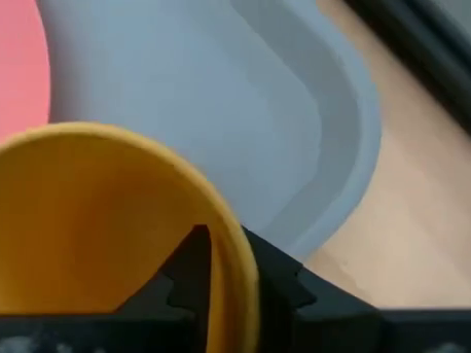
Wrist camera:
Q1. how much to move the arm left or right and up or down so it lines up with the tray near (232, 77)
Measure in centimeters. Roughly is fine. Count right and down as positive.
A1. [1, -5]

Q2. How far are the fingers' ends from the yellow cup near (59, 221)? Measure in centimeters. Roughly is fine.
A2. 6

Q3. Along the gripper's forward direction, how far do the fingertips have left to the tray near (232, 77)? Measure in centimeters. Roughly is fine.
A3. 8

